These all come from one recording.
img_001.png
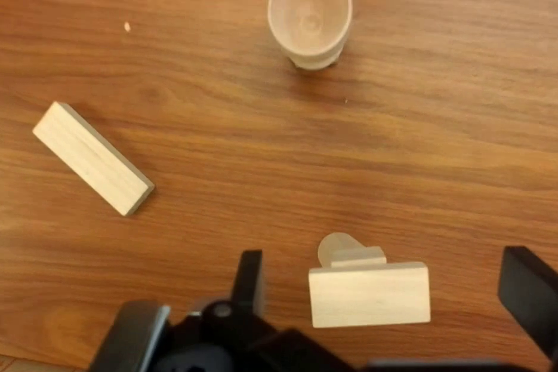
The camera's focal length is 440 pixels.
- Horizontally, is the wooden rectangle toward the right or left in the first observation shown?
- left
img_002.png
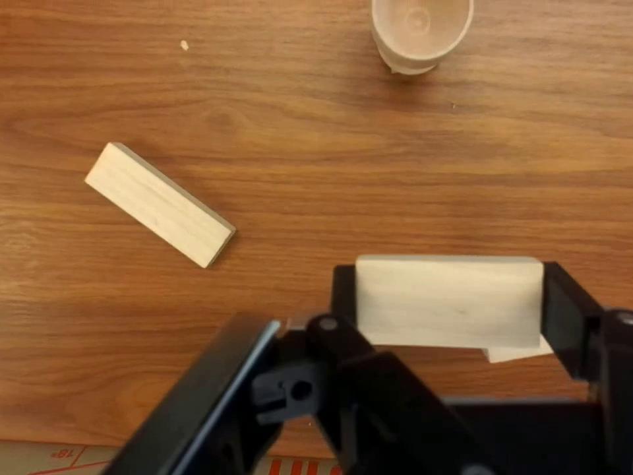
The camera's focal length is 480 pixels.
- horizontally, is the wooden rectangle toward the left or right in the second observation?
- left
